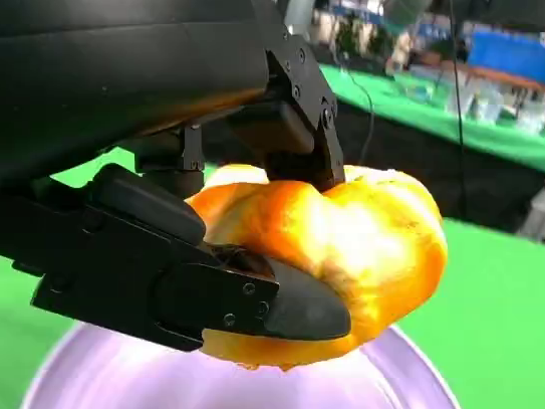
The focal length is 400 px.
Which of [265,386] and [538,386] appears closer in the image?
[265,386]

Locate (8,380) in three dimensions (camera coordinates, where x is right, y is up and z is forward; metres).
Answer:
(-0.127, -0.085, 0.190)

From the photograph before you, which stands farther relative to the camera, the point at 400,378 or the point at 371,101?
the point at 371,101

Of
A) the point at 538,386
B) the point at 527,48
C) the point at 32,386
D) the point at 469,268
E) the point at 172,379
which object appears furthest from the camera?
the point at 527,48

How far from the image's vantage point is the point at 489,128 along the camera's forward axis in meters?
0.791

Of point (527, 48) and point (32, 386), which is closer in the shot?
point (32, 386)

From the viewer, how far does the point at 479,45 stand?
891 mm

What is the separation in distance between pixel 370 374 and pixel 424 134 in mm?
701

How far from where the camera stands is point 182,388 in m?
0.198

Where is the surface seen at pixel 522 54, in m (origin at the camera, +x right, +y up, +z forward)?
(0.540, 0.325, 0.838)

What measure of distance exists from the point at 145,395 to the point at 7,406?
0.060m

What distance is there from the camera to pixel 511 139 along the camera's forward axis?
0.786 m

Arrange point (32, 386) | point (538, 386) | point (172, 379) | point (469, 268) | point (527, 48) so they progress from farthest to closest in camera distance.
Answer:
point (527, 48), point (469, 268), point (538, 386), point (172, 379), point (32, 386)

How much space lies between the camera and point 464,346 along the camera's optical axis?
27.5 centimetres

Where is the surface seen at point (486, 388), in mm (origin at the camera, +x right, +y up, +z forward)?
(132, -114, 241)

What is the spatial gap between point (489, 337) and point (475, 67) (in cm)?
79.1

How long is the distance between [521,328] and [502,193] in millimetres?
606

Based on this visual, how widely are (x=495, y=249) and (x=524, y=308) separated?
0.378ft

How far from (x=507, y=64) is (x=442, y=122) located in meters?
0.228

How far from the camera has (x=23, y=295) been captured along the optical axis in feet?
0.798

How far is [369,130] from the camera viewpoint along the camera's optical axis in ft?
2.802

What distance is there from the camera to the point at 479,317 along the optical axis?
311 mm

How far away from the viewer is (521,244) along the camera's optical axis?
0.467 meters
